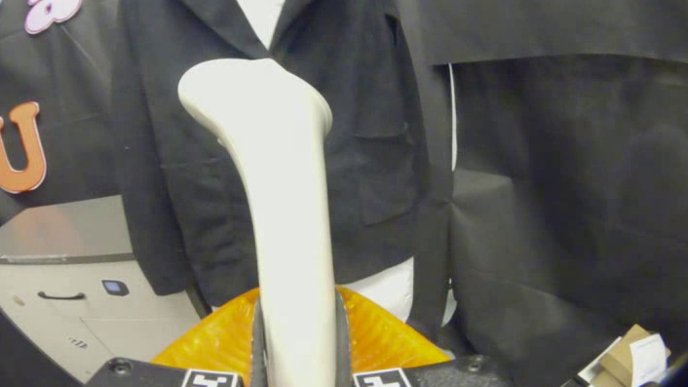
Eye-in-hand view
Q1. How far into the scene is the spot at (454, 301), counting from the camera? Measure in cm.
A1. 114.8 cm.

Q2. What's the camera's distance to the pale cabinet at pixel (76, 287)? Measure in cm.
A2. 35.3 cm.

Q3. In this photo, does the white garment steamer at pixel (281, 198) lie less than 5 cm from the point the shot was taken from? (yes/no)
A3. No.

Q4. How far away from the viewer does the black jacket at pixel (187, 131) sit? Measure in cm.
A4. 34.3 cm.

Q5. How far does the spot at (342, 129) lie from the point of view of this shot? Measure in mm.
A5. 410 mm.

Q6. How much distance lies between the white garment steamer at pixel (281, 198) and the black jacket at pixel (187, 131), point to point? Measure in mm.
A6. 283 mm.

